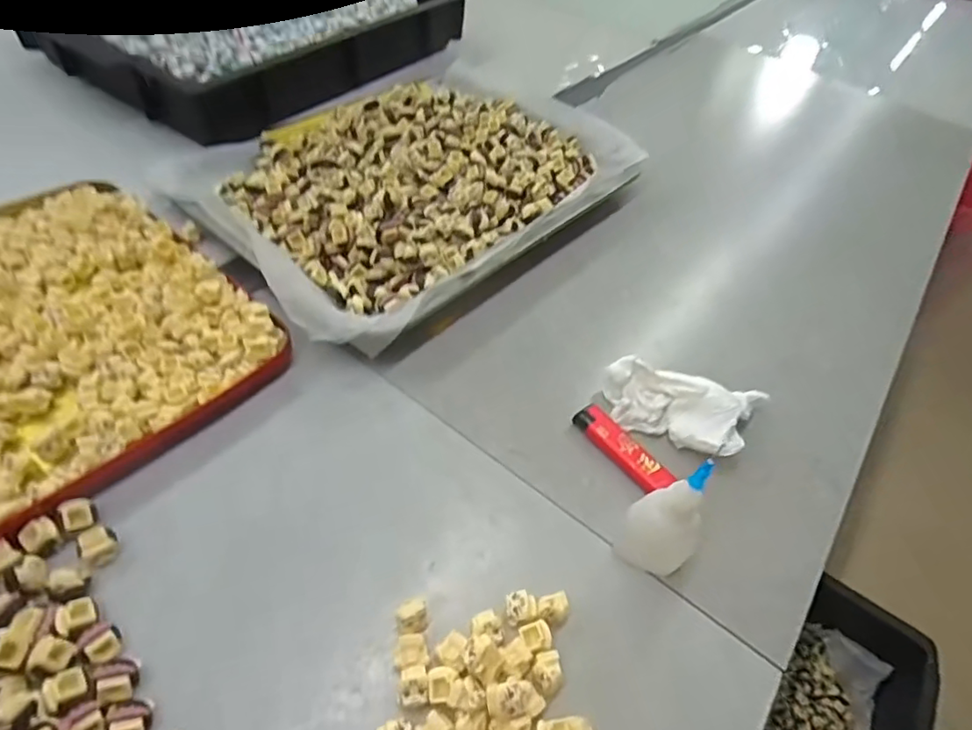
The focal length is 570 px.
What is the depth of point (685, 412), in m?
0.340
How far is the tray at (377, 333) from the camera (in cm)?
48.9
